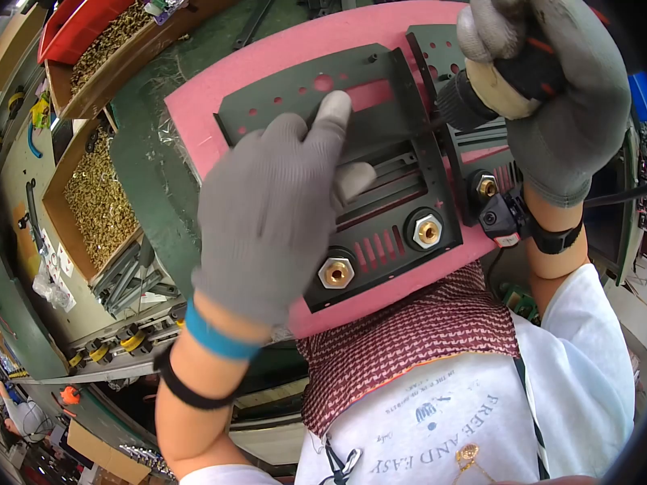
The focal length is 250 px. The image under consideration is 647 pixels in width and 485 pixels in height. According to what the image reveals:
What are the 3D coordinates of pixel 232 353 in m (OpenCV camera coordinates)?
(-0.053, 0.066, 0.130)

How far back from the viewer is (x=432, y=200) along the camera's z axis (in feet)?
0.669

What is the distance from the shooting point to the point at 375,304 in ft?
0.819

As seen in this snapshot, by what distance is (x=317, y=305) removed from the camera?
20.8 cm

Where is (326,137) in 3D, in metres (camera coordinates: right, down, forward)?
(0.002, -0.056, 0.124)

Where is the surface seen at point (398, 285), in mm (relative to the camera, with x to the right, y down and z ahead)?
(78, 45, 249)

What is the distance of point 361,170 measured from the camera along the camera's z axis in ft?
0.523

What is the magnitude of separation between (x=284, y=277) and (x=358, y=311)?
0.145m

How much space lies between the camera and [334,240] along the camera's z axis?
20.3cm

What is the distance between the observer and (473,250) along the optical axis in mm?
246

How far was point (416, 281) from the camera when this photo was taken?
25.0 centimetres

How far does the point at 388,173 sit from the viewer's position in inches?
8.03

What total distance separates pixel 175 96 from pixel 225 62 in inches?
2.06

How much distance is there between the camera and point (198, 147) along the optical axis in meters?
0.178
